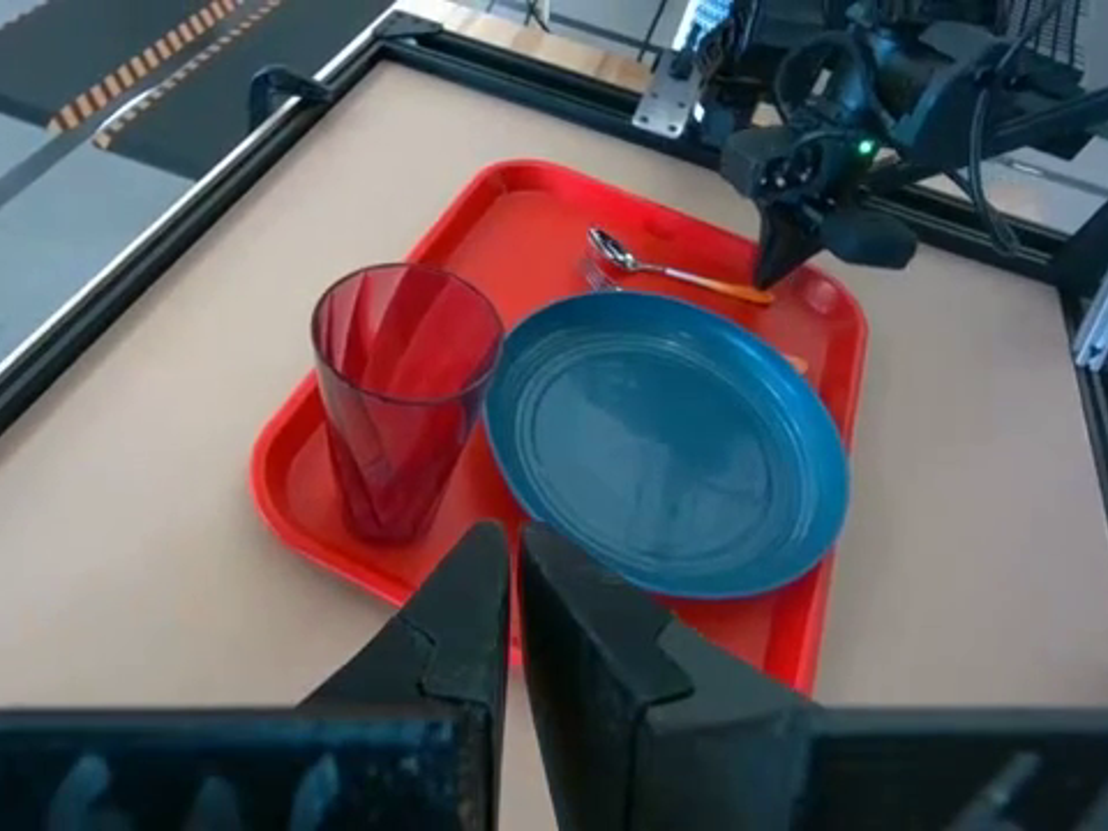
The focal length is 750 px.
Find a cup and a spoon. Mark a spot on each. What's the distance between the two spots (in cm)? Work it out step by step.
Cup: at (405, 324), depth ~ 39.2 cm
Spoon: at (610, 250), depth ~ 65.5 cm
Offset across the image ~ 19.4 cm
Depth offset = 65.5 - 39.2 = 26.3 cm
Distance = sqrt(offset across the image**2 + depth offset**2) = sqrt(19.4**2 + 26.3**2) = 32.7 cm
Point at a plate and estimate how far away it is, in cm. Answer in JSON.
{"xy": [665, 446], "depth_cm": 52.6}
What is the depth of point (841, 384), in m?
0.590
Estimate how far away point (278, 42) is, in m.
2.490
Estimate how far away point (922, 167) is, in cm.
48.5
